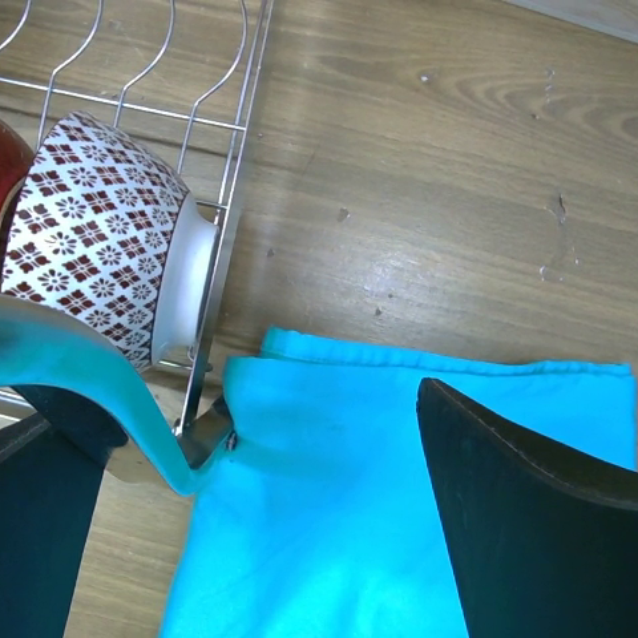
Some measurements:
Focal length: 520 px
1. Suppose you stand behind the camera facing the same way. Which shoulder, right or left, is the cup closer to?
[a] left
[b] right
a
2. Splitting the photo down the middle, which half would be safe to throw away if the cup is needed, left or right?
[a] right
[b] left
a
